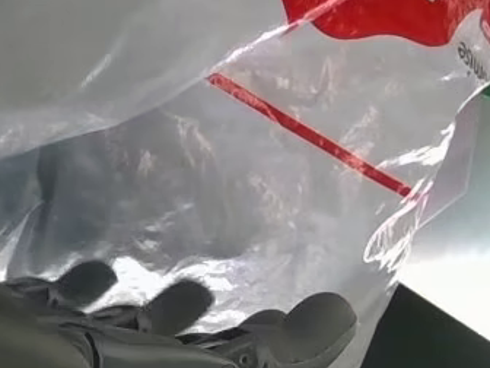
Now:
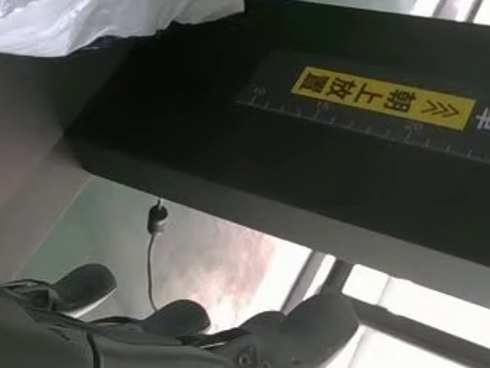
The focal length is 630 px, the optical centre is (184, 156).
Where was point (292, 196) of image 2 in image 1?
out of view
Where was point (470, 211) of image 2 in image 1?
out of view
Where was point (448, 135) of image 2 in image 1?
out of view
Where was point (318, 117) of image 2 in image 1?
out of view
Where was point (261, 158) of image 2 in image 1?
out of view
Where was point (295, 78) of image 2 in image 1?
out of view
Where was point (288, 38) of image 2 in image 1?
out of view
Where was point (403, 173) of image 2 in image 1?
out of view
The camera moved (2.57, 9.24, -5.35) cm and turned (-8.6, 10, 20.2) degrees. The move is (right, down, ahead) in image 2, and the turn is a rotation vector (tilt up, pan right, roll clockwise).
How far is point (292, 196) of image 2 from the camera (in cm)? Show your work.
In image 1: out of view, so can't triangulate
Depth by eye ~ 30.9 cm
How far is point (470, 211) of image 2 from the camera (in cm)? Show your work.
In image 1: out of view, so can't triangulate
Depth by eye ~ 27.7 cm
